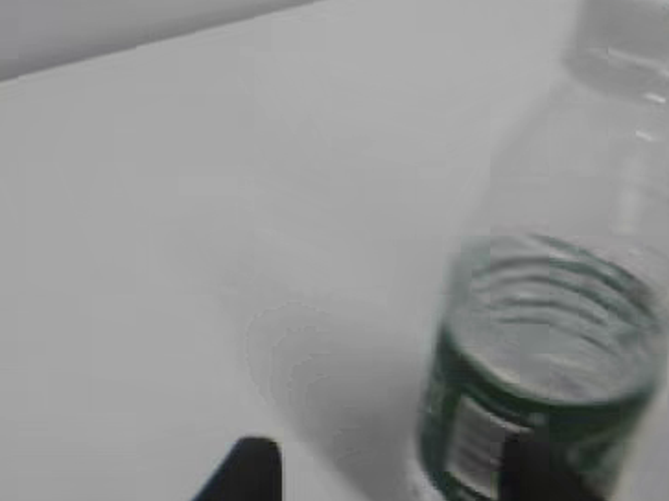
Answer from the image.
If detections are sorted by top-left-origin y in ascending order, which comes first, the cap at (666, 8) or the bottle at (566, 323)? The cap.
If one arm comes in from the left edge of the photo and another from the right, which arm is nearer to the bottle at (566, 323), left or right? Right.
